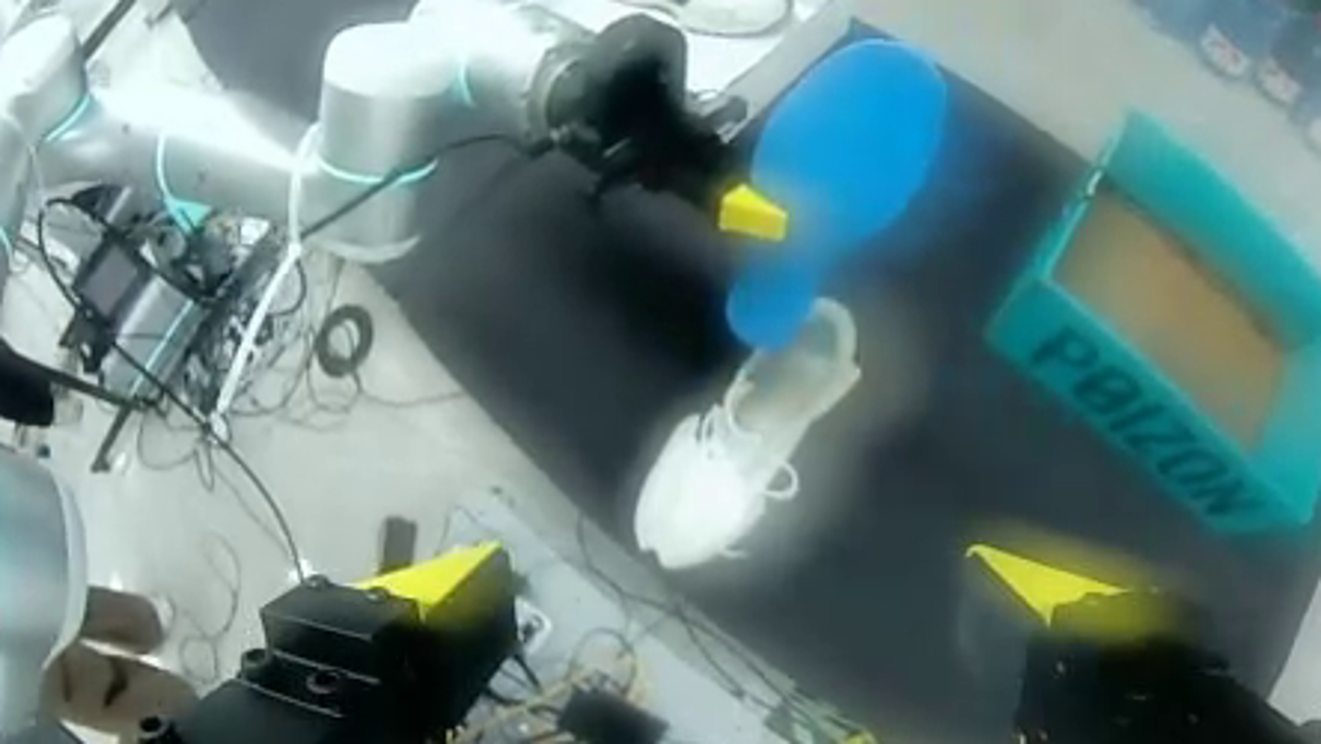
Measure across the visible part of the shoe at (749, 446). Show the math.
True size ≈ 26.8 cm
Endpoints: (643, 548), (856, 345)
Size in the image = √((856 − 643)² + (548 − 345)²) = 294 px
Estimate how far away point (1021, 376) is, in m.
0.635
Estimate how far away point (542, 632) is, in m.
1.132
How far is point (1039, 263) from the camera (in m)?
0.558
